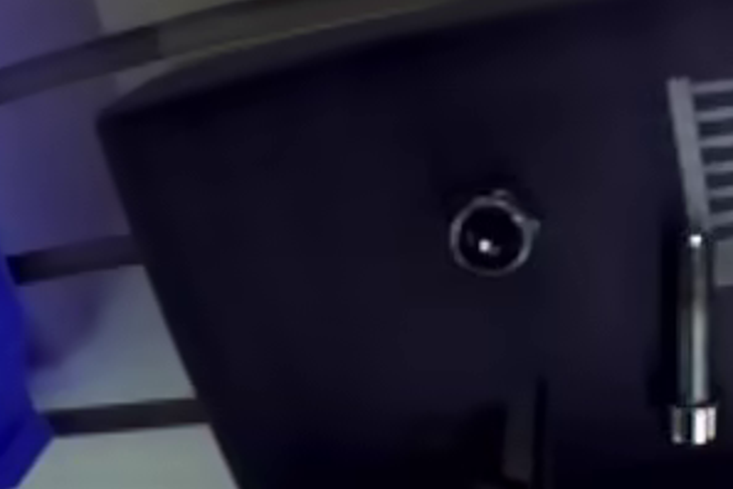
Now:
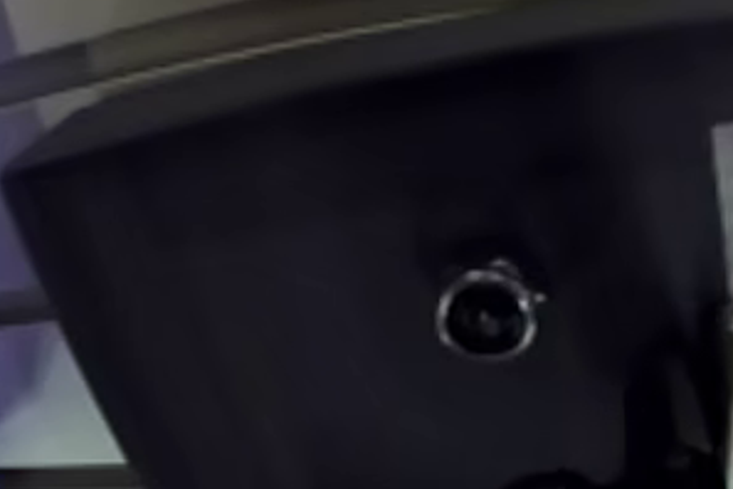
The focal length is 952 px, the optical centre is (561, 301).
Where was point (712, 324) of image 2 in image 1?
[674, 246]
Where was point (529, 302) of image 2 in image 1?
[525, 225]
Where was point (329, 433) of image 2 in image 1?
[357, 353]
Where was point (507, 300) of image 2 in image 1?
[507, 223]
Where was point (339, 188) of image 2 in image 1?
[370, 138]
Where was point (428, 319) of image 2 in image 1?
[442, 241]
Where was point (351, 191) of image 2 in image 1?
[380, 139]
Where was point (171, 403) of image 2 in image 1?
[224, 324]
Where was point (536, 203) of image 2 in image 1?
[529, 146]
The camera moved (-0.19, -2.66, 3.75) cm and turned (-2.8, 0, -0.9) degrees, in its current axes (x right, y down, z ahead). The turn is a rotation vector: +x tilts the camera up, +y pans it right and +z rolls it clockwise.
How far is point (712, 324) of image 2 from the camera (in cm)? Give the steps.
Same point in image 1: (674, 246)
Lens distortion: small
With the camera's turn undone = (674, 246) rotated by (2.8, 0, 0.9) degrees = (676, 201)
Disparity in y = 201 - 324 = -123 px
Pixels from centre = 201 - 301 = -100 px
Depth = (focal length * move down - pixels from centre * move ahead) / disparity = (952 * (-2.66) - (-100) * 3.75) / (-123) = (-2532.32 - (-375)) / (-123) = -2157.32 / (-123) = 17.5 cm
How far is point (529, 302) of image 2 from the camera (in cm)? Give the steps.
Same point in image 1: (525, 225)
Lens distortion: small
With the camera's turn undone = (525, 225) rotated by (2.8, 0, 0.9) degrees = (526, 177)
Disparity in y = 177 - 302 = -125 px
Pixels from centre = 177 - 301 = -124 px
Depth = (focal length * move down - pixels from centre * move ahead) / disparity = (952 * (-2.66) - (-124) * 3.75) / (-125) = (-2532.32 - (-465)) / (-125) = -2067.32 / (-125) = 16.5 cm
